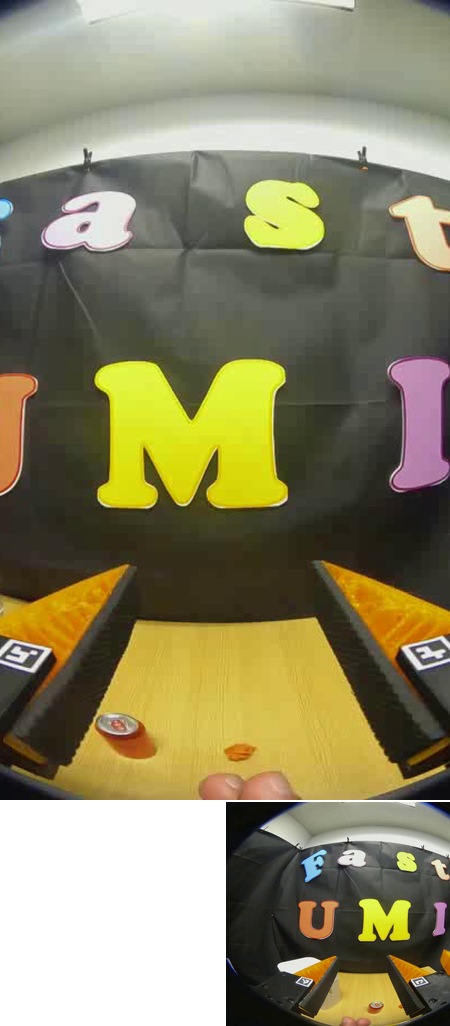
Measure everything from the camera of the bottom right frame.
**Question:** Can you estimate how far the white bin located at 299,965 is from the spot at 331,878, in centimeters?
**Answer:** approx. 63.2 centimeters

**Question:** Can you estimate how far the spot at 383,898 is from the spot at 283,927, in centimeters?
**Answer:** approx. 77.6 centimeters

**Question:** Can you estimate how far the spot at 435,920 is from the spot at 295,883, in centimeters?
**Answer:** approx. 111.8 centimeters

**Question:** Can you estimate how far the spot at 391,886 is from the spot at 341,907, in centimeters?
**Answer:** approx. 36.7 centimeters

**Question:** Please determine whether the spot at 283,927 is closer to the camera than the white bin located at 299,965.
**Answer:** no

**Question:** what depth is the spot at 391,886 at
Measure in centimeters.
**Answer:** approx. 56.3 centimeters

